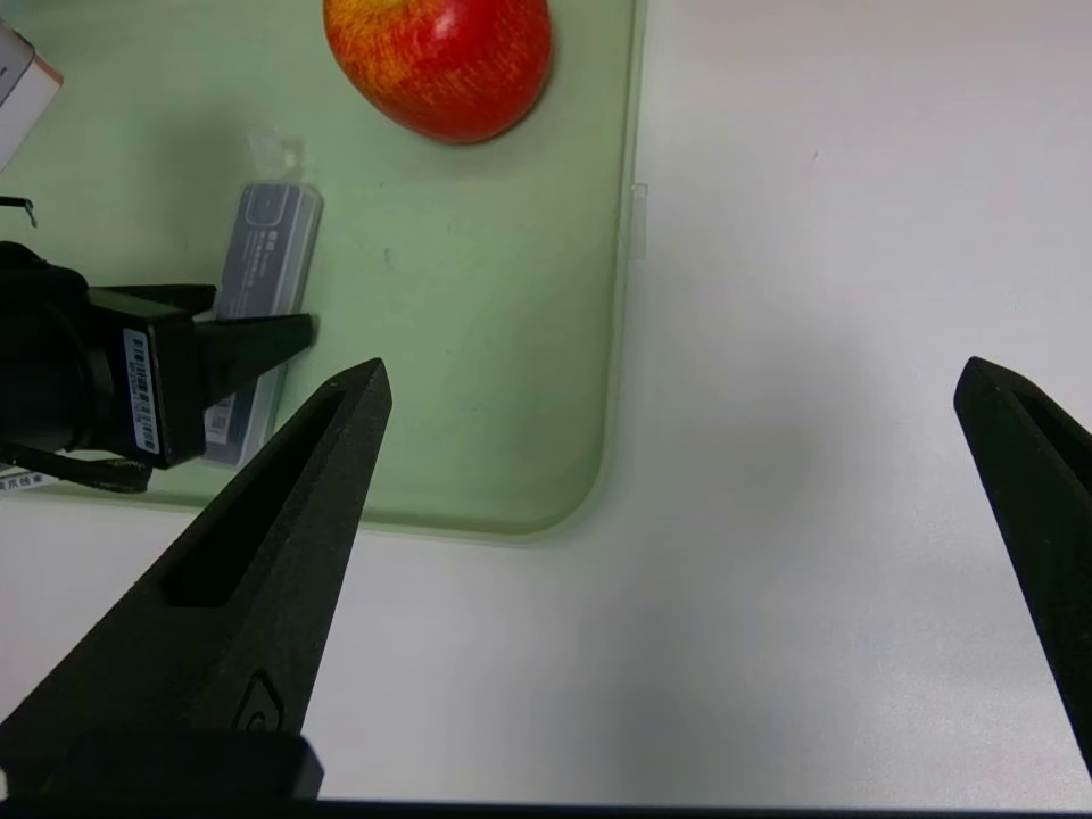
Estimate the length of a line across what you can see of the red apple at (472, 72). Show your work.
True size ≈ 7.5 cm
Edge pixels: (344, 72), (549, 72)
Apparent size = 549 - 344 = 205 px
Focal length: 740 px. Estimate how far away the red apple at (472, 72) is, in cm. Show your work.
Depth = focal length × true size / apparent size = 740 × 7.5 / 205 = 27.1 cm
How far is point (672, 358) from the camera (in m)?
0.272
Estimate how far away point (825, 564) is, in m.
0.246
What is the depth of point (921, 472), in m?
0.242
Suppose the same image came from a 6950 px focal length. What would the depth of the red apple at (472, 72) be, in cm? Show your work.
Depth = focal length × true size / apparent size = 6950 × 7.5 / 205 = 254.3 cm
